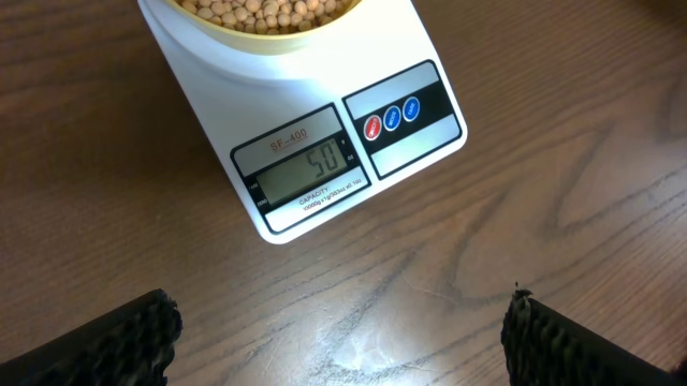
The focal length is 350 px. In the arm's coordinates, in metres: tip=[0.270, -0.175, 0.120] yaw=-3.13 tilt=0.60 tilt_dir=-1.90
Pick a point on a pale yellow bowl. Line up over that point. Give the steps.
Pale yellow bowl: pixel (263, 44)
Spot straight below the gripper: (299, 267)
Offset right in the picture ≈ -0.025 m
Offset up in the picture ≈ 0.109 m
Picture right, in the arm's axes = (cos(yaw), sin(yaw)) = (cos(-3.13), sin(-3.13)) = (-1.000, -0.012)
Picture up, in the arm's axes = (-sin(yaw), cos(yaw)) = (0.012, -1.000)
Move = offset right × picture right + offset up × picture up = -0.025 × (-1.000, -0.012) + 0.109 × (0.012, -1.000) = (0.026, -0.109) m
Goal = tip + move = (0.270, -0.175) + (0.026, -0.109) = (0.296, -0.284) m
Distance to move = √(0.026² + (-0.109)²) = 0.112 m
Lined up already (within 0.02 m)? 0.112 ≥ 0.02, so no
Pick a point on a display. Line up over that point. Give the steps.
Display: pixel (296, 175)
Spot straight below the gripper: (299, 267)
Offset right in the picture ≈ -0.004 m
Offset up in the picture ≈ 0.055 m
Picture right, in the arm's axes = (cos(yaw), sin(yaw)) = (cos(-3.13), sin(-3.13)) = (-1.000, -0.012)
Picture up, in the arm's axes = (-sin(yaw), cos(yaw)) = (0.012, -1.000)
Move = offset right × picture right + offset up × picture up = -0.004 × (-1.000, -0.012) + 0.055 × (0.012, -1.000) = (0.005, -0.055) m
Goal = tip + move = (0.270, -0.175) + (0.005, -0.055) = (0.275, -0.230) m
Distance to move = √(0.005² + (-0.055)²) = 0.055 m
Lined up already (within 0.02 m)? 0.055 ≥ 0.02, so no
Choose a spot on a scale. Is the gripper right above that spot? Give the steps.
Scale: pixel (330, 118)
Spot straight below the gripper: (299, 267)
Offset right in the picture ≈ 0.014 m
Offset up in the picture ≈ 0.089 m
Picture right, in the arm's axes = (cos(yaw), sin(yaw)) = (cos(-3.13), sin(-3.13)) = (-1.000, -0.012)
Picture up, in the arm's axes = (-sin(yaw), cos(yaw)) = (0.012, -1.000)
Move = offset right × picture right + offset up × picture up = 0.014 × (-1.000, -0.012) + 0.089 × (0.012, -1.000) = (-0.013, -0.089) m
Goal = tip + move = (0.270, -0.175) + (-0.013, -0.089) = (0.257, -0.264) m
Distance to move = √((-0.013)² + (-0.089)²) = 0.090 m
Lined up (within 0.02 m)? 0.090 ≥ 0.02, so no
